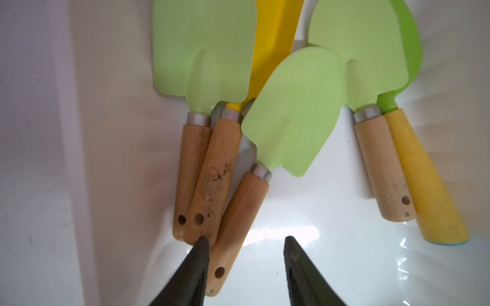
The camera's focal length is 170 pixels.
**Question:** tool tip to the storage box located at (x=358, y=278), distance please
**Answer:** Around 14.0 cm

